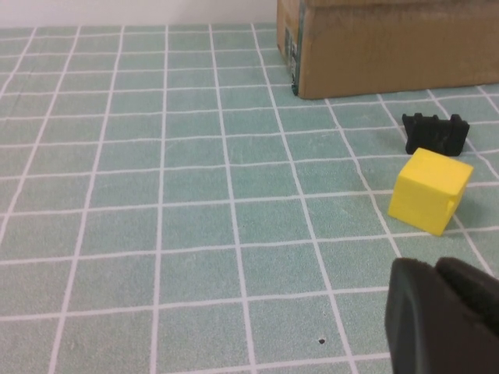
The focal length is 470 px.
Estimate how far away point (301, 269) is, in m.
0.293
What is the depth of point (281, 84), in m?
0.466
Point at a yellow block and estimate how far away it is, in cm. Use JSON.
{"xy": [430, 189], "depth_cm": 29.5}
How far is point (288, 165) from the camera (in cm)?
37.0
